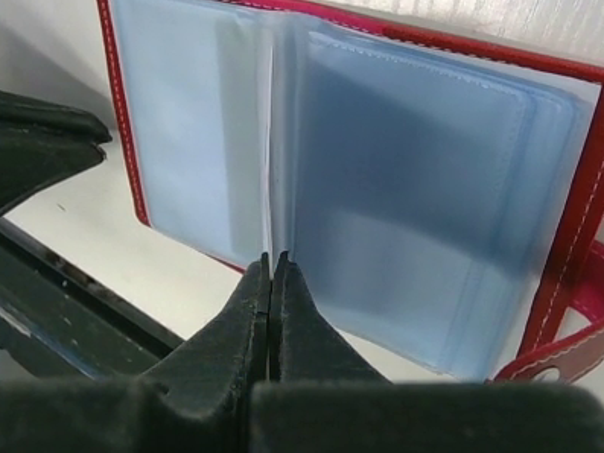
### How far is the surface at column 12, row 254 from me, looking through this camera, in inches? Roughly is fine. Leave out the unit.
14

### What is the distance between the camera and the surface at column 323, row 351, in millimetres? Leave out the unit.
89

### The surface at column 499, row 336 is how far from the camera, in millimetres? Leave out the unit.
161

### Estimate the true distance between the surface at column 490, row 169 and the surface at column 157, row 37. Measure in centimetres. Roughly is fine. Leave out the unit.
10

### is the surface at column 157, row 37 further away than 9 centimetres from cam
Yep

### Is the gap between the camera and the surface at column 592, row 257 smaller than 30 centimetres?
Yep

